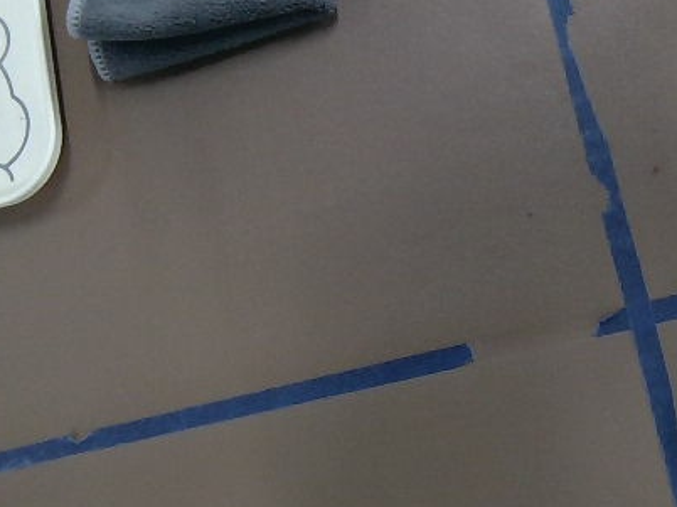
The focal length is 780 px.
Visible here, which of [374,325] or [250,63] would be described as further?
[250,63]

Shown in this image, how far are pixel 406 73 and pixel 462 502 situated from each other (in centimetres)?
19.2

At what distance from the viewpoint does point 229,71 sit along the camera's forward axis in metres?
0.38

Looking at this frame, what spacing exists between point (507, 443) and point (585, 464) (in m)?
0.03

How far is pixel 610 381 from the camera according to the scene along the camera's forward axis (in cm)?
31.9

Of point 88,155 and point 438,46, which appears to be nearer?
point 438,46

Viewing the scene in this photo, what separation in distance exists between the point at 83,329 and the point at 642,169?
0.27 m

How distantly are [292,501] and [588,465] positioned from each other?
0.13 m

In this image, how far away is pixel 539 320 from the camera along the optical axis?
0.33 metres

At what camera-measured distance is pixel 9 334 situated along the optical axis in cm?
39.6

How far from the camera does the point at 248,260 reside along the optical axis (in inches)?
14.43

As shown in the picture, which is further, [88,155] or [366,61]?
[88,155]

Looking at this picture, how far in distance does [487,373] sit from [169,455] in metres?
0.15

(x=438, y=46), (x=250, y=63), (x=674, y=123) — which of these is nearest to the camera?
(x=674, y=123)

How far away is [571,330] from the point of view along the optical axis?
325 mm

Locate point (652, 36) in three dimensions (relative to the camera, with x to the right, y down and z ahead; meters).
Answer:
(0.134, -0.093, 0.326)

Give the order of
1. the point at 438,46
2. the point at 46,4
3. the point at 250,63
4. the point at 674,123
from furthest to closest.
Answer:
the point at 46,4
the point at 250,63
the point at 438,46
the point at 674,123

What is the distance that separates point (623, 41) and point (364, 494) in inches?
8.94

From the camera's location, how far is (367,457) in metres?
0.34

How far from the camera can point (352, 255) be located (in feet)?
1.16

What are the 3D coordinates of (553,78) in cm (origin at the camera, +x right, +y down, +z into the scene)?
(9.4, -7.6, 33.6)

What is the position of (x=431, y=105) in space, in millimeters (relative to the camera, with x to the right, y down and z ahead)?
(42, -67, 349)

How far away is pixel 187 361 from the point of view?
37.0cm
